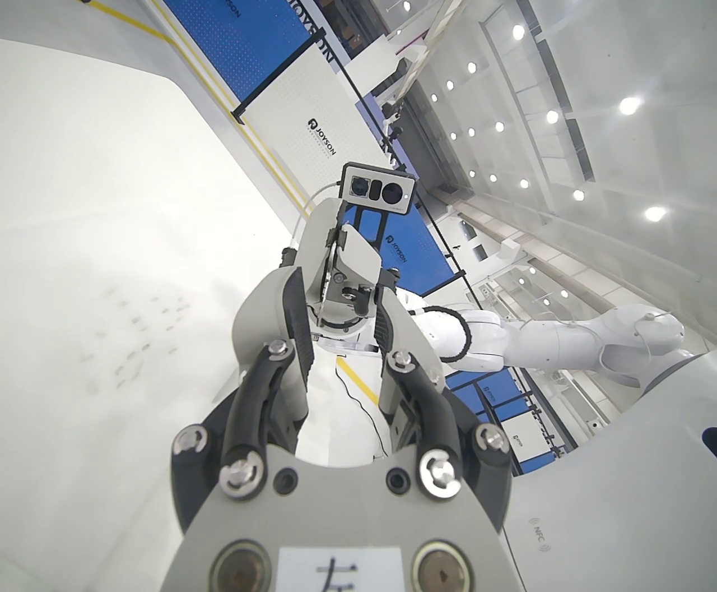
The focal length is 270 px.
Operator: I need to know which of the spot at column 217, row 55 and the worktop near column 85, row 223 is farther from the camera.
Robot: spot at column 217, row 55
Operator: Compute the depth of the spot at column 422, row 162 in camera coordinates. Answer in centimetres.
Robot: 714.1
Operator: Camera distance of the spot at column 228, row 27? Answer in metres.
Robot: 2.211
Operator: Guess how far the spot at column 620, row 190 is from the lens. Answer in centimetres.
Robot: 391.6
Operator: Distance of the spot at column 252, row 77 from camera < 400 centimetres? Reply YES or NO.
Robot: YES
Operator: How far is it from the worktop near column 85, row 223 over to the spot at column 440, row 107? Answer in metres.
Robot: 8.281
